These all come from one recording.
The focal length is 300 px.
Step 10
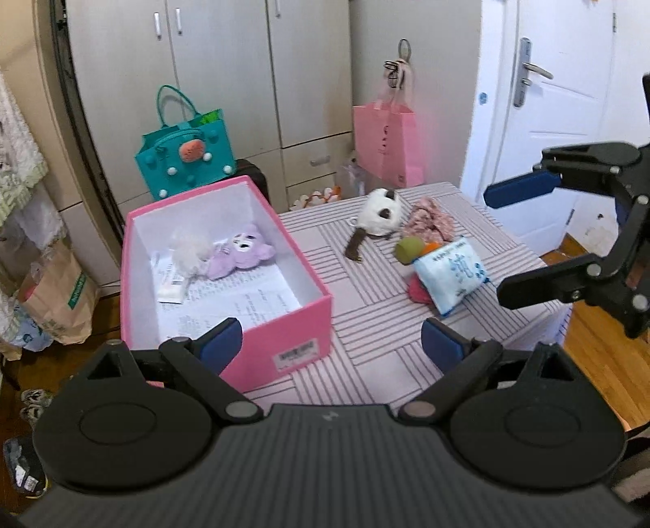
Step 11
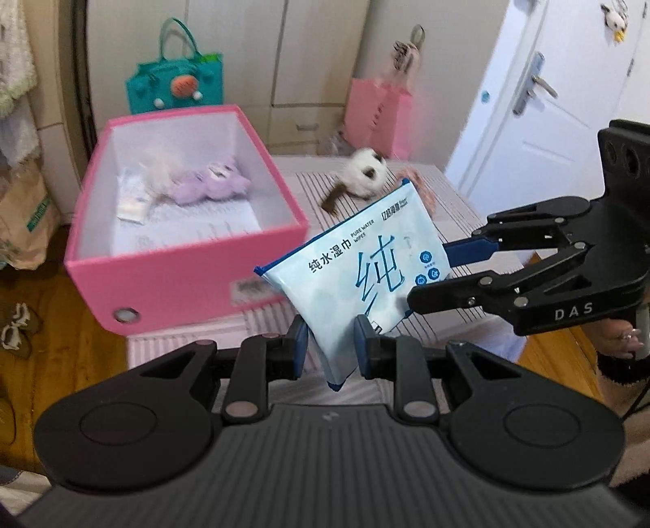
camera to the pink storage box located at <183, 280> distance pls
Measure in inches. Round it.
9
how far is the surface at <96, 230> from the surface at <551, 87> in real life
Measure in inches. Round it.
43
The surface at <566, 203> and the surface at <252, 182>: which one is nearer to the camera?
surface at <566, 203>
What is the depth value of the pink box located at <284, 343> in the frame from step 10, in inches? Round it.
11
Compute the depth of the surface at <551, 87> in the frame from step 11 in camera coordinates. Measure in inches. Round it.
25
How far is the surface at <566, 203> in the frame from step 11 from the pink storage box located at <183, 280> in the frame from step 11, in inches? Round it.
12
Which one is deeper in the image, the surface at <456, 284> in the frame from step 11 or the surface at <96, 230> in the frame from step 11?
surface at <96, 230> in the frame from step 11
